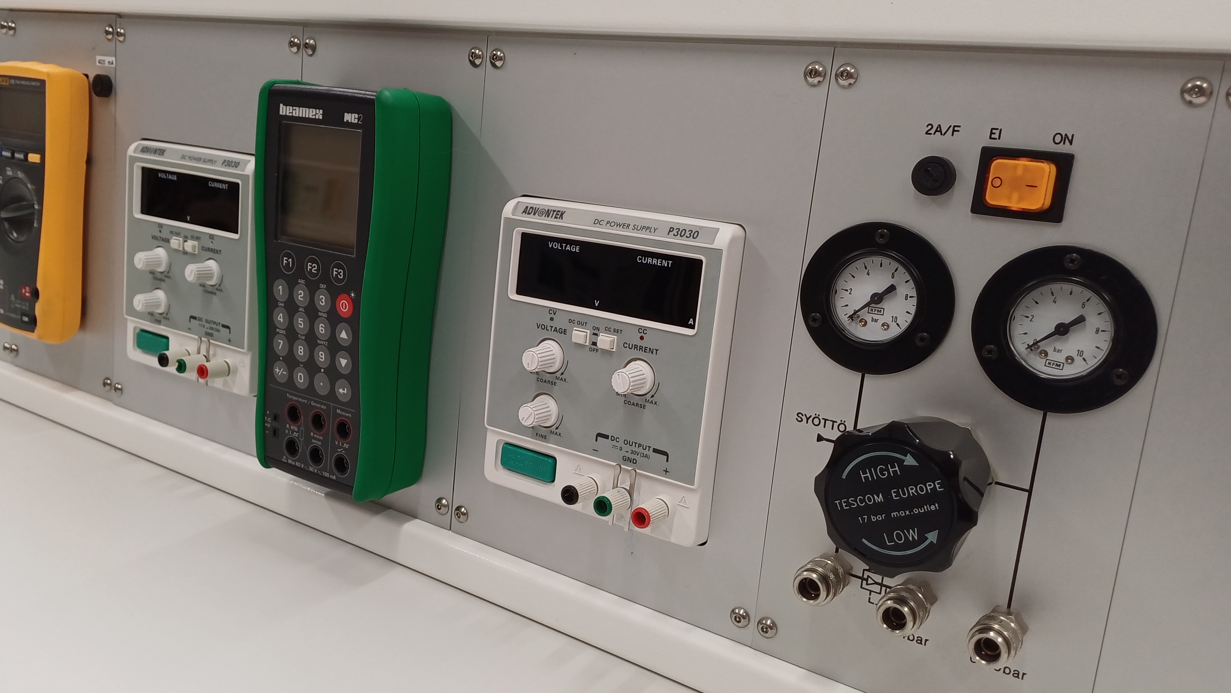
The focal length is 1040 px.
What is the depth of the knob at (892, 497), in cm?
41.7
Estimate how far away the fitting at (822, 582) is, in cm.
43.5
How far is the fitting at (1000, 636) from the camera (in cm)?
39.6
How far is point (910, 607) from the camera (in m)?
0.406
